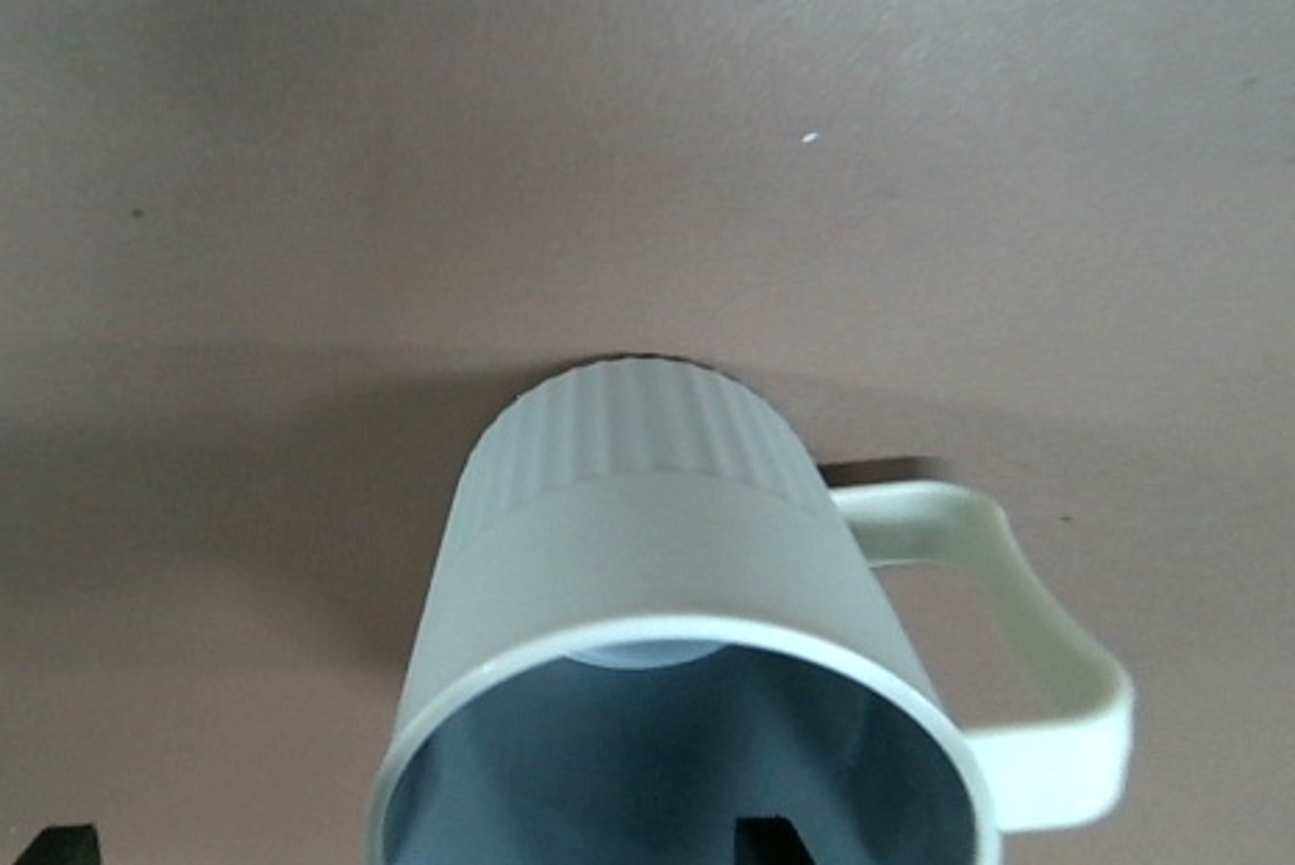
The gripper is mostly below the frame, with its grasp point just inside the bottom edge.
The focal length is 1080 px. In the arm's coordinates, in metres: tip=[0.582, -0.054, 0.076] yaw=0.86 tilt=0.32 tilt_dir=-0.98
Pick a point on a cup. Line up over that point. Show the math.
Cup: pixel (682, 774)
Going straight down, the gripper lands at: (422, 835)
Offset right in the picture ≈ 0.045 m
Offset up in the picture ≈ -0.021 m, ignoring height (the point only appears above the landing spot because of the viewpoint)
Picture right, in the arm's axes = (cos(yaw), sin(yaw)) = (cos(0.86), sin(0.86)) = (0.652, 0.758)
Picture up, in the arm's axes = (-sin(yaw), cos(yaw)) = (-0.758, 0.652)
Move = offset right * picture right + offset up * picture up = 0.045 * (0.652, 0.758) + (-0.021) * (-0.758, 0.652) = (0.045, 0.020) m
Target = tip + move = (0.582, -0.054) + (0.045, 0.020) = (0.627, -0.034) m
Length of the move = sqrt(0.045^2 + 0.020^2) = 0.049 m
Lined up before the move (within 0.02 m)? 0.049 >= 0.02, so no
